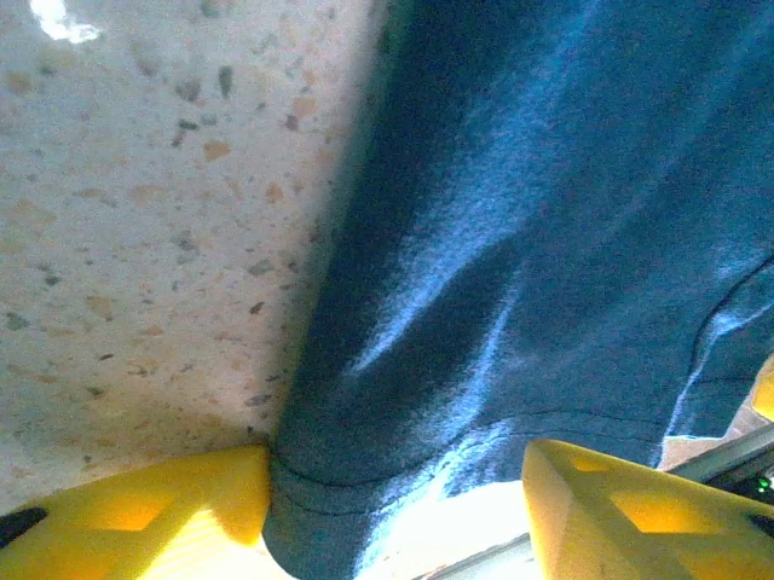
How far does the TCP still need to travel forward to reach the level of the cloth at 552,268? Give it in cm.
About 1.3 cm
In the picture from the camera on the wrist, what's the up/down difference between the cloth and the gripper's direction line? Give it in cm.
3.6 cm up
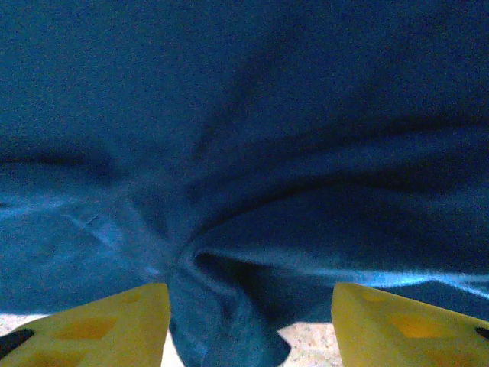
How far does the TCP still need to travel forward to reach the level of the navy t-shirt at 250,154? Give it in cm.
About 5.1 cm
In the picture from the camera on the wrist, what's the up/down difference between the navy t-shirt and the gripper's direction line? Give it in cm.
2.8 cm up
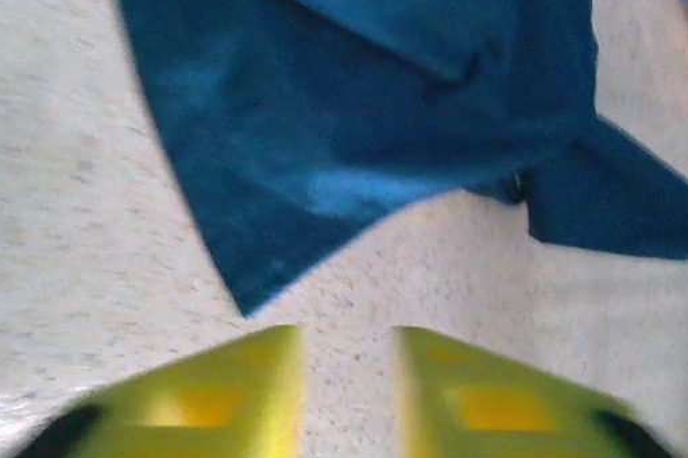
How far does the TCP still need to travel forward to reach the level of the cloth at 344,65? Give it in cm.
About 21.2 cm
